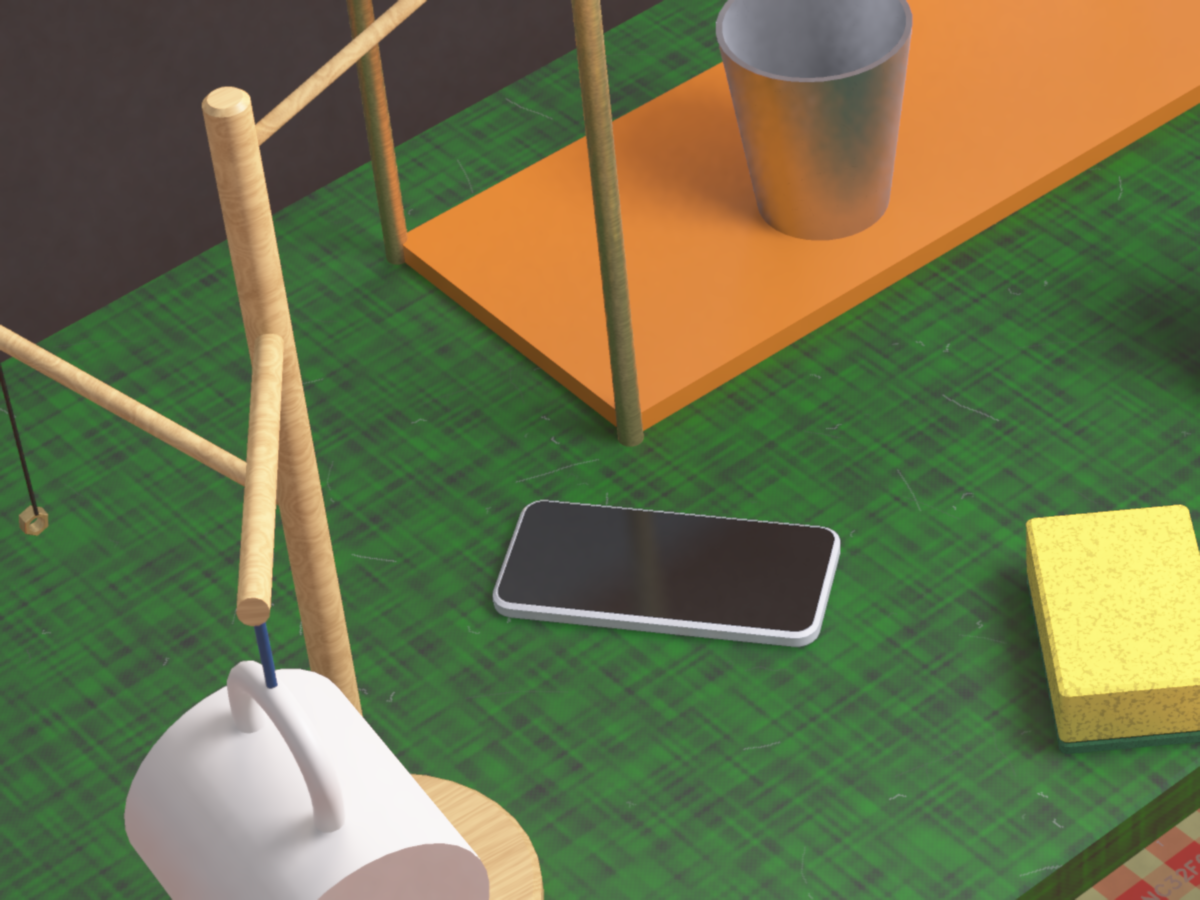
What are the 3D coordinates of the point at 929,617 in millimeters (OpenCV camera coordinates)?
(139, 71, 1529)

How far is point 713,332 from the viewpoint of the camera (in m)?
1.662

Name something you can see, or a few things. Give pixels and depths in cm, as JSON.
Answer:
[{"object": "nut", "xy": [37, 525], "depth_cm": 136.6}, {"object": "mug", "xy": [290, 803], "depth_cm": 112.0}]

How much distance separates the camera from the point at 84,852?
146.9 centimetres

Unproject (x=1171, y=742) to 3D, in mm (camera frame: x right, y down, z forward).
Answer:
(230, 118, 1461)

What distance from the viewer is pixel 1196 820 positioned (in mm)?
2598

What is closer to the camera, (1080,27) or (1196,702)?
(1196,702)

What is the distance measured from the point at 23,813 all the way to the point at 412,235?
381mm

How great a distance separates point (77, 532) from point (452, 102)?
772 mm

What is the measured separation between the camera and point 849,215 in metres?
1.695

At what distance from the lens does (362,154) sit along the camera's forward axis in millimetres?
2297

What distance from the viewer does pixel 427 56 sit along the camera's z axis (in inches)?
90.23

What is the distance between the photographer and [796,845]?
1.440 meters

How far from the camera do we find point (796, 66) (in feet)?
5.639

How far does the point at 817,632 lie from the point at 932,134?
0.337m

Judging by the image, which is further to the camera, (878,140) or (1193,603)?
(878,140)

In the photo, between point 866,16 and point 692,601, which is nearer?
point 692,601

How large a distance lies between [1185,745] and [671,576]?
232 mm
